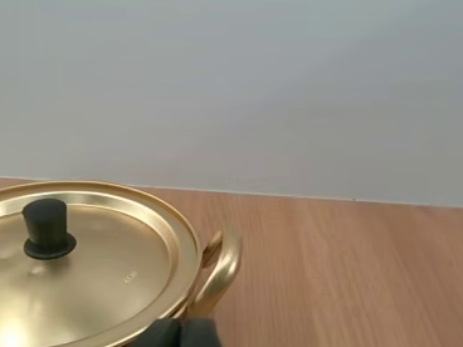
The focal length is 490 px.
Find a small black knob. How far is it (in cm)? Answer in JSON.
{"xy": [49, 240], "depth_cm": 24.1}
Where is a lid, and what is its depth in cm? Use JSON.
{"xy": [39, 275], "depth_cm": 23.3}
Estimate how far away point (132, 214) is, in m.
0.310
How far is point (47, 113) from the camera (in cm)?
46.7
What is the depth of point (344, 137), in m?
0.473
